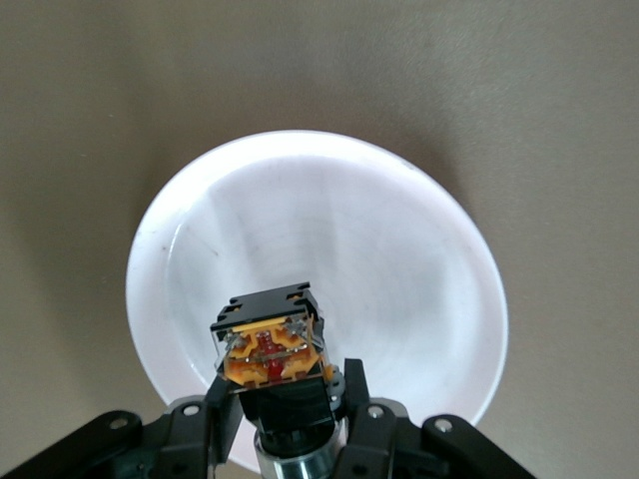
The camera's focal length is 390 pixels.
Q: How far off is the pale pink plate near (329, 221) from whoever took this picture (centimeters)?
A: Its depth is about 18 centimeters.
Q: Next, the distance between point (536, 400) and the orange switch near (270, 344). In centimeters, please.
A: It comes to 15 centimeters.
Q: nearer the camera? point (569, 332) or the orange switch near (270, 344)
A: The orange switch near (270, 344) is closest.
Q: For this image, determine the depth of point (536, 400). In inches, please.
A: Somewhere near 8 inches.
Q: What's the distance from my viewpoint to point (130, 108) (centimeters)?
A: Depth: 19 centimeters.
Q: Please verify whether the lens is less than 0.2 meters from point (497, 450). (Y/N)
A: Y.
